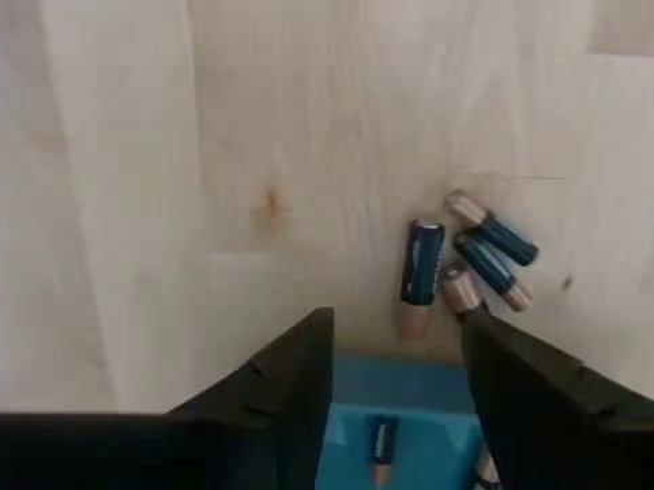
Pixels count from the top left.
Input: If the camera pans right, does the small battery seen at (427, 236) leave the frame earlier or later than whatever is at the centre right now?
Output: later
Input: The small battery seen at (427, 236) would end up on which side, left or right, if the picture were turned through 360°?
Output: right
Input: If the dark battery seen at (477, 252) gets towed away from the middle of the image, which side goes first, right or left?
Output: right
